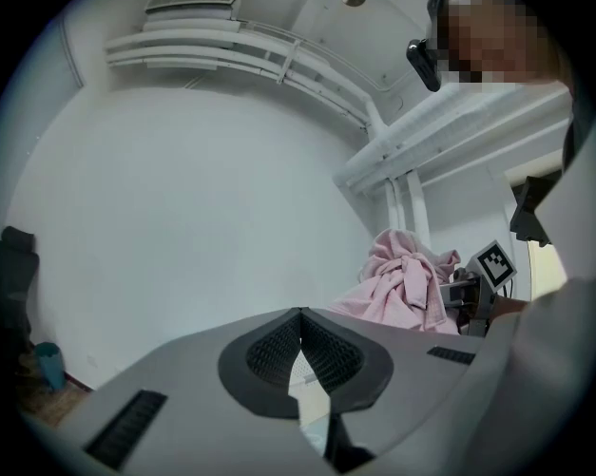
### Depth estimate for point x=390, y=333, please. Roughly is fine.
Close to 6 cm.

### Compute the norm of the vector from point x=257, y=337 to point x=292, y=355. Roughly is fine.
Best guess: 5 cm.

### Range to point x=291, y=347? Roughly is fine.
Around 9 cm.

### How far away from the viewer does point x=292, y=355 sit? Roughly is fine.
9 cm from the camera.

